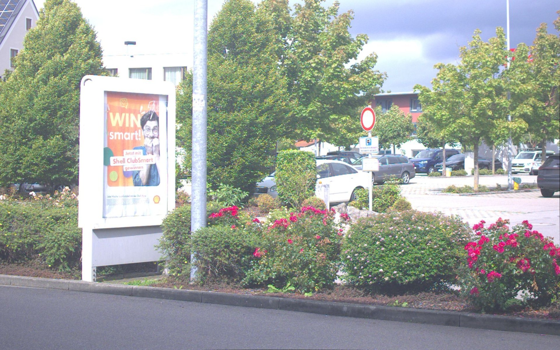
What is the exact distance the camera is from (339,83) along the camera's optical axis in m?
30.3

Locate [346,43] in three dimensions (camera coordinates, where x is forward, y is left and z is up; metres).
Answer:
(31.48, -2.14, 4.02)

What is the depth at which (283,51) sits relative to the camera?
27.5 meters

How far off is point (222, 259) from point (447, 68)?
100ft

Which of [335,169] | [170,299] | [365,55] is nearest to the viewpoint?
[170,299]

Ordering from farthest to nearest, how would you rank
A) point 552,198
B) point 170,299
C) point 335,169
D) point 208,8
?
point 552,198 > point 335,169 > point 208,8 > point 170,299

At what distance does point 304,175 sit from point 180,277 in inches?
476

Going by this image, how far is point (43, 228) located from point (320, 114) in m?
16.5

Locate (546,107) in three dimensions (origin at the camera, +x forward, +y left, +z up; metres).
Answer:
(41.55, -11.14, 2.65)

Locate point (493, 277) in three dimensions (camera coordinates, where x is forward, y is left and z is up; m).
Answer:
(9.32, -2.01, -0.99)

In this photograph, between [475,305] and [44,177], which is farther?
[44,177]

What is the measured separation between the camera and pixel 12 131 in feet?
108

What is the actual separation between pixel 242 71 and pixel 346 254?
16156 millimetres

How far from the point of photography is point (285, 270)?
11.3 m

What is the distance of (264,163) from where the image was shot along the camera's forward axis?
26.7m

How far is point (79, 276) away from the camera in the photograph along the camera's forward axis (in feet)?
44.8

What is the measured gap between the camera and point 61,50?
33.0 metres

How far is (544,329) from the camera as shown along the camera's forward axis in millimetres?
8841

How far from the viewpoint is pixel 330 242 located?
10.9 meters

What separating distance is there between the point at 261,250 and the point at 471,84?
28.8 meters

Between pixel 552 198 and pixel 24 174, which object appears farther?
pixel 552 198

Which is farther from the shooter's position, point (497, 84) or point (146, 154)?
point (497, 84)

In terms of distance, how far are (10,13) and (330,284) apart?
7392 cm
